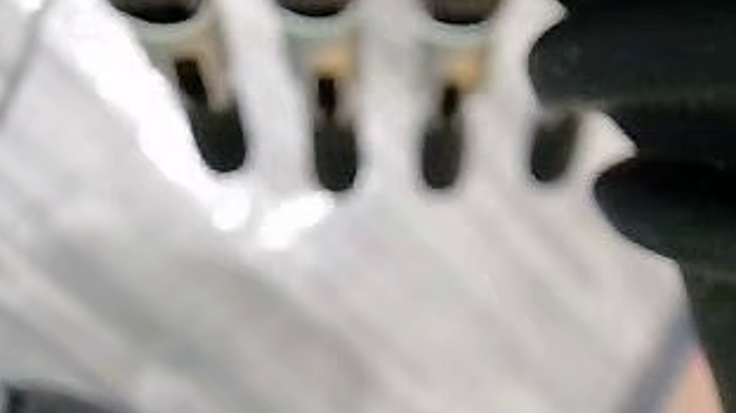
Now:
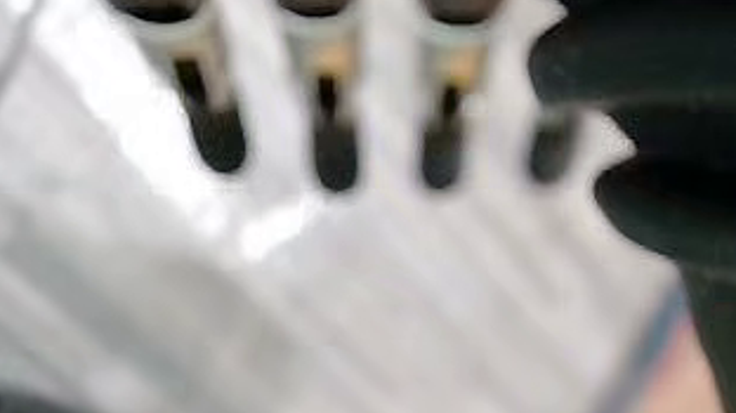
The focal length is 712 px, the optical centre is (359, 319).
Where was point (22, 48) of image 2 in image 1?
[34, 47]
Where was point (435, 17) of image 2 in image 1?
on the gripper
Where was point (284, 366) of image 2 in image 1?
[311, 354]
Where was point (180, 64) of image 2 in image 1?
on the gripper
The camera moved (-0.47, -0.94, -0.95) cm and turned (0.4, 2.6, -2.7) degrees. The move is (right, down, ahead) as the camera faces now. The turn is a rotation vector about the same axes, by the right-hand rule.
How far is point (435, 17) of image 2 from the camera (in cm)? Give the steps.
Same point in image 1: it moves with the camera, so can't triangulate
Depth by eye ≈ 12.2 cm
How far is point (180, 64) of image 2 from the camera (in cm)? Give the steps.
Same point in image 1: it moves with the camera, so can't triangulate
Depth by eye ≈ 13.5 cm
